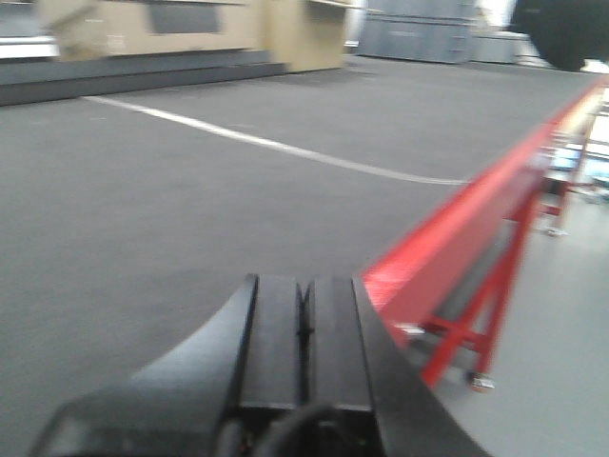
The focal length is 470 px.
Does the gap between the lens and the spot at (x=28, y=150) exceed 100 centimetres?
A: Yes B: No
B

camera to the spot at (x=401, y=199) distance pls
A: 58.3 centimetres B: 111.5 centimetres C: 213.5 centimetres
A

Camera distance of the spot at (x=231, y=395)?
A: 13.2 centimetres B: 7.5 centimetres
B

Length of the straight line joining the spot at (x=265, y=37) and the spot at (x=401, y=199)?
A: 123.0 centimetres B: 70.3 centimetres C: 40.2 centimetres
A

how far is it the spot at (x=231, y=395) to the spot at (x=240, y=41)
A: 331.3 centimetres B: 151.3 centimetres C: 102.2 centimetres D: 223.9 centimetres
B

Determine the distance from the spot at (x=455, y=116) to the spot at (x=28, y=150).
A: 291.5 centimetres B: 131.1 centimetres C: 195.5 centimetres D: 87.9 centimetres
D

please estimate depth for the spot at (x=240, y=41)
A: 611.0 centimetres B: 147.7 centimetres C: 380.6 centimetres D: 237.1 centimetres
B

